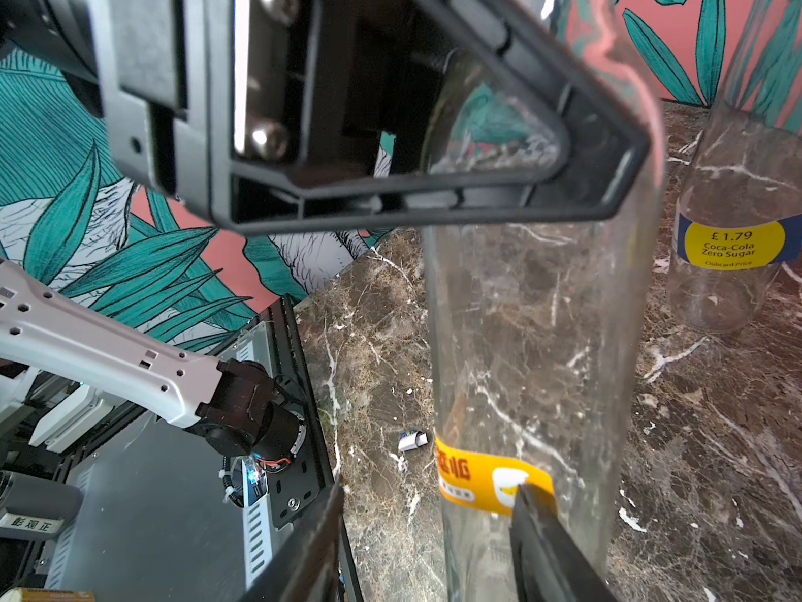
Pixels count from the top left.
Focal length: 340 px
Would lining up on the yellow label at (x=744, y=247) mean heading right?
Answer: Yes.
Next target the bottle at (x=741, y=206): what gripper-frame move gets the fingertips there?
Answer: 214 millimetres right, 41 millimetres up, 175 millimetres forward.
After a 110 millimetres push forward along its pointing axis, is the end effector still shy of the yellow label at (x=744, y=247)?
Answer: Yes.
Going by the picture from the wrist, should the gripper shift up or shift down to point at the yellow label at (x=744, y=247)?
Answer: Up.
